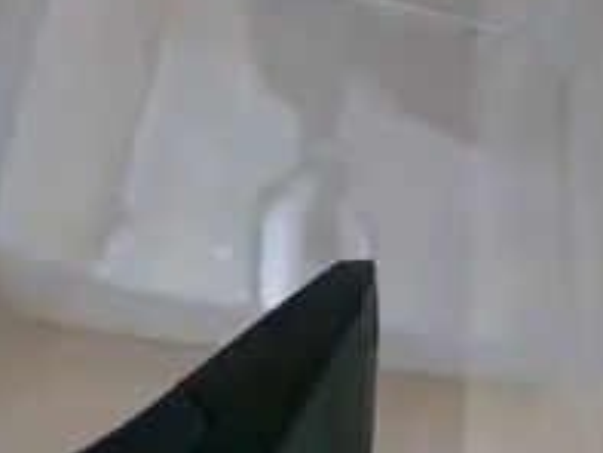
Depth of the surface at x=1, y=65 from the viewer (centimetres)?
29 cm

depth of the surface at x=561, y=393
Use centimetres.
30 cm

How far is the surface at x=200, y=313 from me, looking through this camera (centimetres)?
28 cm

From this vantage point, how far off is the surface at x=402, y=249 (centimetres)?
30 cm

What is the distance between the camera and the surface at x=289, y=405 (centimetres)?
7 cm

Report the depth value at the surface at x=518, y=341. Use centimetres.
30 cm

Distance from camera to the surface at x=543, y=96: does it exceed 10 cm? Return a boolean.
True

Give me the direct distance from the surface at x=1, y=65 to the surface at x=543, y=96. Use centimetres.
17 cm

